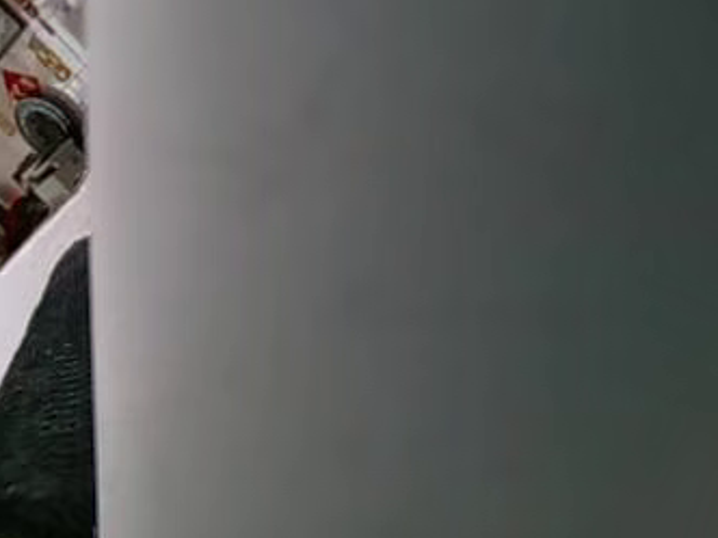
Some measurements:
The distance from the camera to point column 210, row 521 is 6 cm.
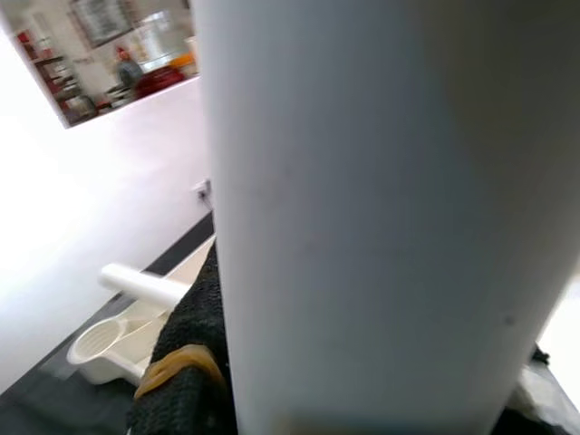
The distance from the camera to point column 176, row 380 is 6 cm.
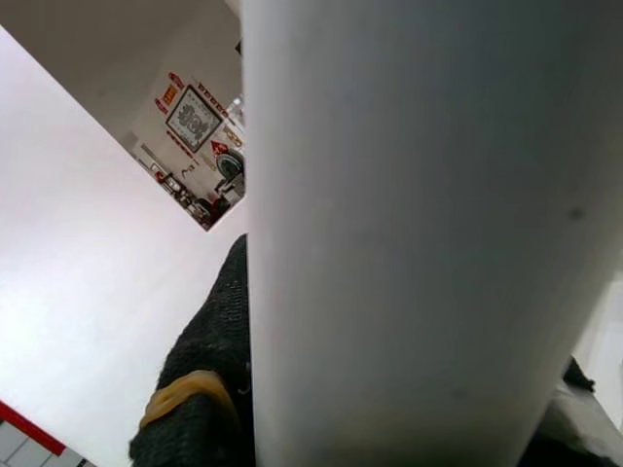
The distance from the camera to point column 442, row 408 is 6 cm.
